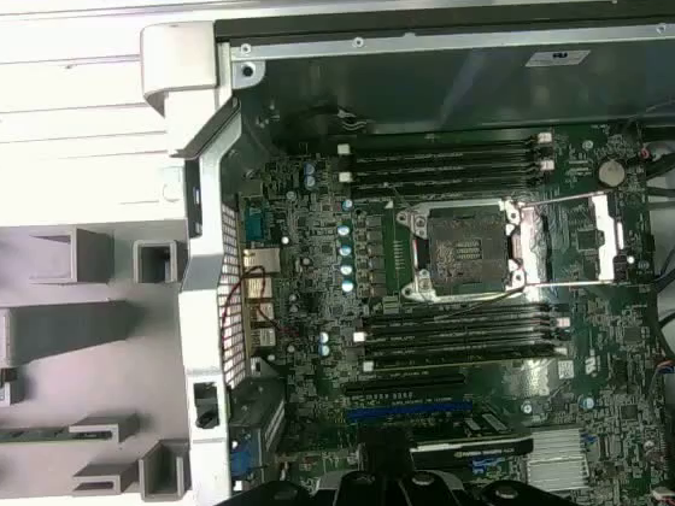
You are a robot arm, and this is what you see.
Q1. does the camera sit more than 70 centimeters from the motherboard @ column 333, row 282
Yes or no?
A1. No

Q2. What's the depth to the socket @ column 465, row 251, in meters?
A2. 0.355 meters

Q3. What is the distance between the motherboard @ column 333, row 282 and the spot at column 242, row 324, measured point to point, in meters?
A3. 0.075 meters

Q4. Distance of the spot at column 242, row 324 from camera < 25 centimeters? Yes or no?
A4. No

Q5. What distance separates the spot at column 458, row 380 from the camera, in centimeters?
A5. 35.1 centimeters

